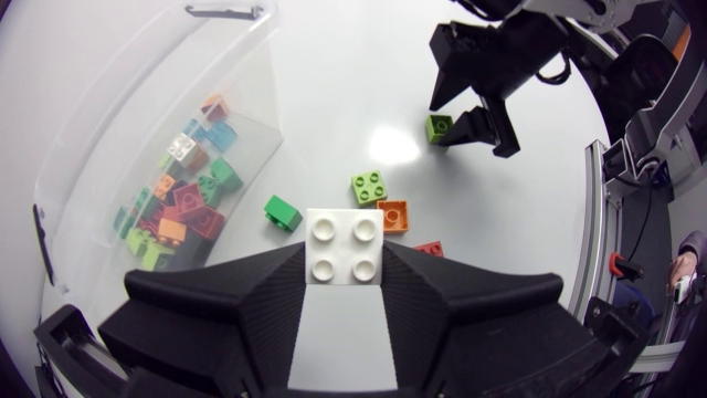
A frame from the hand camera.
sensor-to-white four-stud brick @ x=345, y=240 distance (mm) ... 101
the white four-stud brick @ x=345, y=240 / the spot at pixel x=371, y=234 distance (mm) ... 11
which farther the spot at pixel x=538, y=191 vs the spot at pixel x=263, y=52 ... spot at pixel x=538, y=191
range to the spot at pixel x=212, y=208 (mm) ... 227
